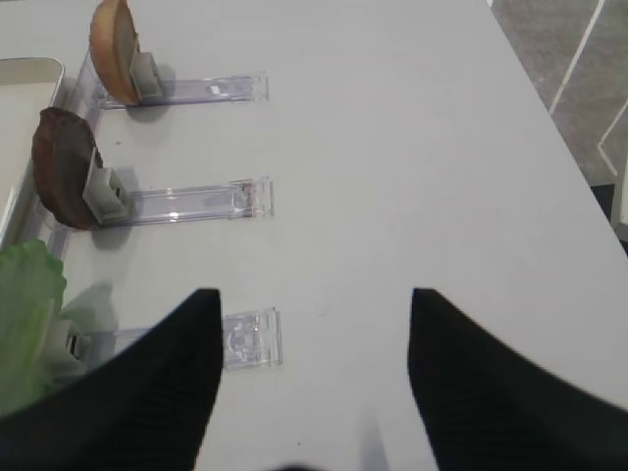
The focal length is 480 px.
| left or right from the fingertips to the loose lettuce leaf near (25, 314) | Left. |
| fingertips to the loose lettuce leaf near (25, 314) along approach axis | 5.3 in. |
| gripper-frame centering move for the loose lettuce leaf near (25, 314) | 6.5 in left, 3.3 in down. |
